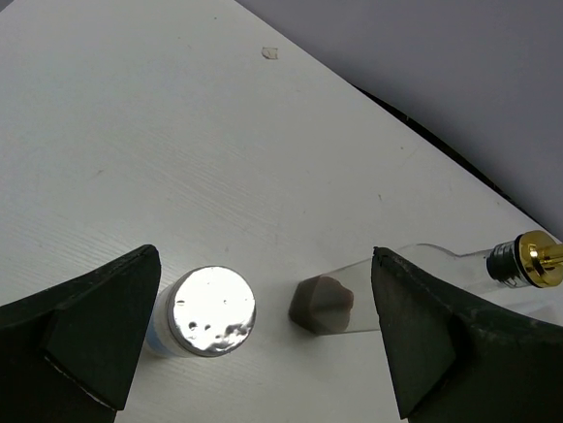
which of the point at column 187, row 287 and the point at column 115, row 358 does the camera see from farther away
A. the point at column 115, row 358 B. the point at column 187, row 287
B
Checking: how far is the point at column 276, row 94 from my camera right now?
A. 53.3 centimetres B. 6.8 centimetres C. 13.5 centimetres D. 26.9 centimetres
A
Compute the depth of the point at column 329, row 312 in camera coordinates.
A. 38.2 centimetres B. 72.7 centimetres C. 20.1 centimetres
A
I'd like the distance from the camera to the point at column 504, row 322.
A. 2.7 centimetres B. 5.3 centimetres C. 3.8 centimetres D. 7.5 centimetres
D
Along the viewing direction, how far away is the point at column 372, row 171?
A. 57.5 centimetres B. 36.1 centimetres
A
Distance between the point at column 115, row 358 and the point at column 276, row 94 please
A. 31.5 centimetres B. 47.4 centimetres C. 107.1 centimetres D. 71.2 centimetres
B
Find the real distance, not the image one, between the point at column 372, row 171 and the point at column 331, row 356.
A. 27.7 centimetres B. 16.8 centimetres
A
